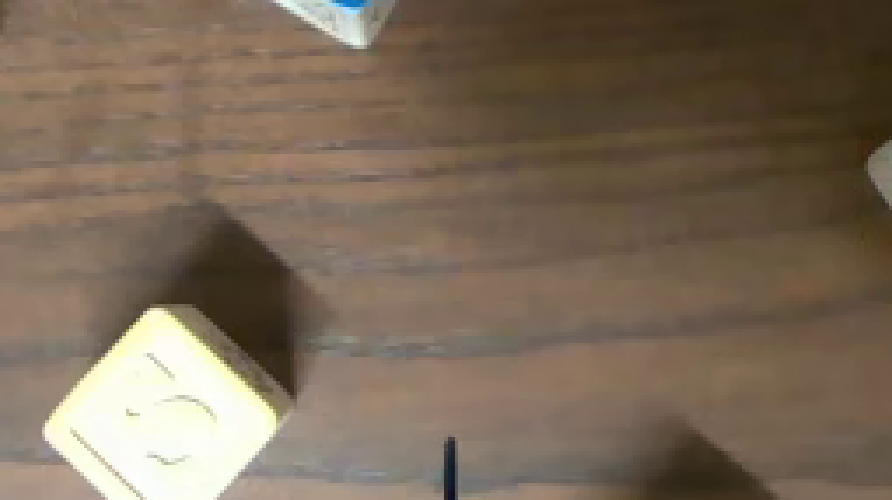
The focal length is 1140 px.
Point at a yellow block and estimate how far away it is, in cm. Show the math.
Location: (166, 424)
Edges: (101, 358), (233, 478)
Size in the image = √((233 - 101)² + (478 - 358)²) = 178 px
Actual size ≈ 3.0 cm
Depth = focal length · actual size / size in the image = 1140 · 3.0 / 178 = 19.2 cm
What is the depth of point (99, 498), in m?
0.22
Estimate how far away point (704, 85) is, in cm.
22.9
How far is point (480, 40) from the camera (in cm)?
23.0
